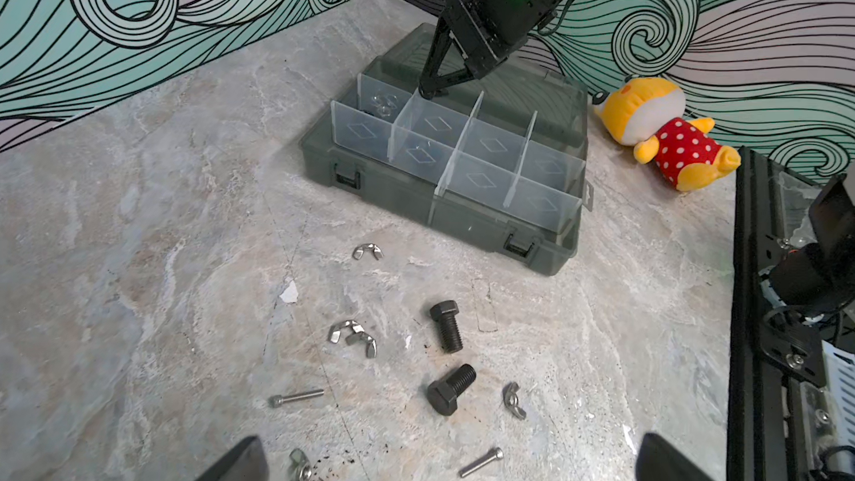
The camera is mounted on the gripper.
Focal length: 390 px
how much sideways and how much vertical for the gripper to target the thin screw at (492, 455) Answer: Right by 30 mm / down by 191 mm.
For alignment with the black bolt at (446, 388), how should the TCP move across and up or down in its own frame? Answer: Left by 5 mm / down by 152 mm.
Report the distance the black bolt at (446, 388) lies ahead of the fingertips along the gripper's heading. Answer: ~152 mm.
